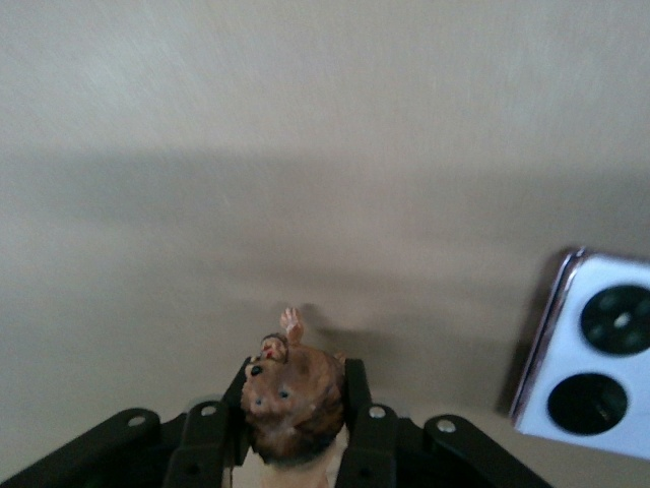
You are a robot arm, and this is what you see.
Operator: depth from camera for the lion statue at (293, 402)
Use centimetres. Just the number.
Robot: 11.0
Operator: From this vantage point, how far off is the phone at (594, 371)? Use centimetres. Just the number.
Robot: 16.0
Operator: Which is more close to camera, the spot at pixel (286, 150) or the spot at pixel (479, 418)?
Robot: spot at pixel (286, 150)
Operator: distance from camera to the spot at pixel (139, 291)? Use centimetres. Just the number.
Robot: 18.7
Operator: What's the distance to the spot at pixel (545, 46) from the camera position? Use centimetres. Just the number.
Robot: 14.0
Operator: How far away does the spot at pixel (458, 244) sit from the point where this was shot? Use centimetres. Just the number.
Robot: 16.4
